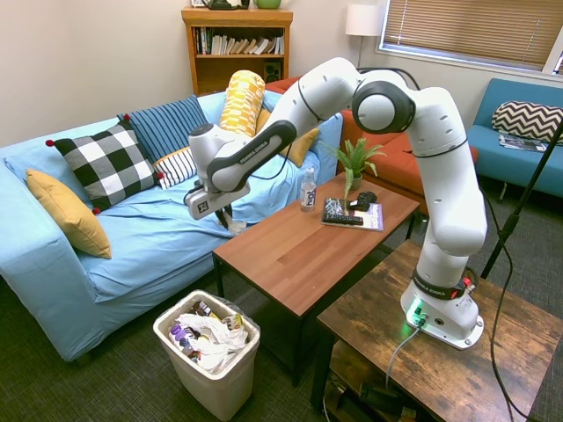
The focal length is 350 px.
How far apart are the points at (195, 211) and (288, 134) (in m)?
0.393
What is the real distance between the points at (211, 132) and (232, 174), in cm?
14.6
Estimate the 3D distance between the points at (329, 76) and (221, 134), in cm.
33.3
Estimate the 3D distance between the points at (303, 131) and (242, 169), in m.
0.172
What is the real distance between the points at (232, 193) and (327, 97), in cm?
45.4
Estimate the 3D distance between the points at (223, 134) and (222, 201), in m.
0.223
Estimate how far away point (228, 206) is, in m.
1.098
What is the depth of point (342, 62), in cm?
72.5
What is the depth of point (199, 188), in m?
1.008
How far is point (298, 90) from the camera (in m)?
0.788
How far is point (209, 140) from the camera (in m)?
0.916
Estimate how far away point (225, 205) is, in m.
1.090
